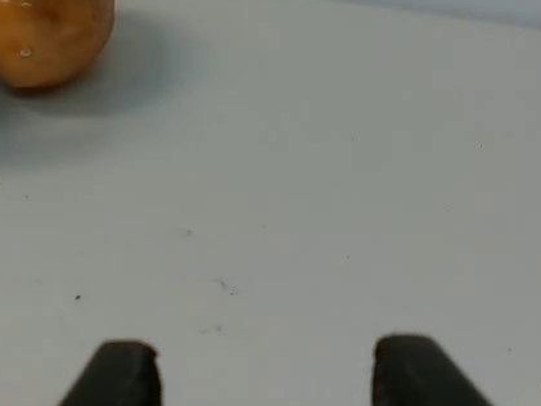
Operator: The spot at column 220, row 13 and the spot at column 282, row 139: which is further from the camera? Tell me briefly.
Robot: The spot at column 220, row 13 is further.
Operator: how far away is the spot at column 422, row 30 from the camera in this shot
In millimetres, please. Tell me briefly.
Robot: The depth is 551 mm.
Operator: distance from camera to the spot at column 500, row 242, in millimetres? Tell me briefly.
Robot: 417 mm from the camera.
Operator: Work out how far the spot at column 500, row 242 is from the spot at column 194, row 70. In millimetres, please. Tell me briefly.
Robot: My estimate is 159 mm.
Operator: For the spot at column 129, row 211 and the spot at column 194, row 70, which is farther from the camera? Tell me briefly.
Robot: The more distant is the spot at column 194, row 70.
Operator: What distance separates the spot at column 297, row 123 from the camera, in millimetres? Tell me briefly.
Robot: That's 472 mm.
